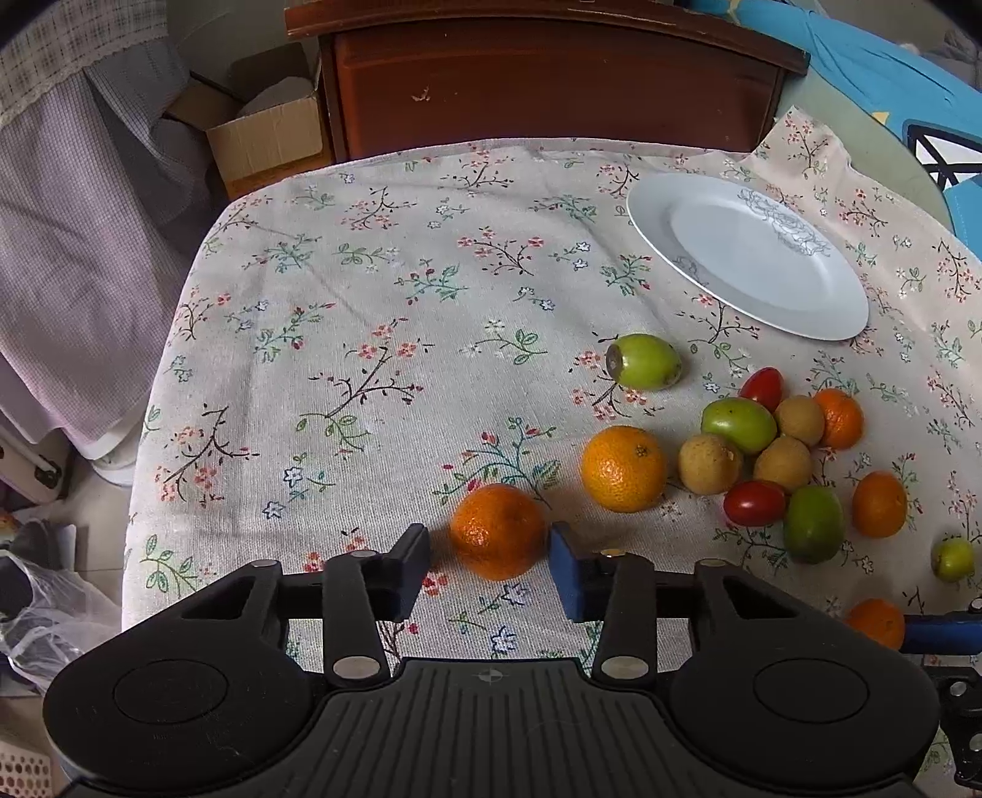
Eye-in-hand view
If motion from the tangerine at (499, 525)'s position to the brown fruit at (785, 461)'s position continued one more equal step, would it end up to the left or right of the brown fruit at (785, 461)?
right
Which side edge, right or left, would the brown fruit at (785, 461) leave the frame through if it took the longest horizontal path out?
left
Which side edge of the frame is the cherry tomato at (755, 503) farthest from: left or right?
left
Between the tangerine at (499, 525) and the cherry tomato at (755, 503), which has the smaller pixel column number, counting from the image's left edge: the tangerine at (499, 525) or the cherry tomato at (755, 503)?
the tangerine
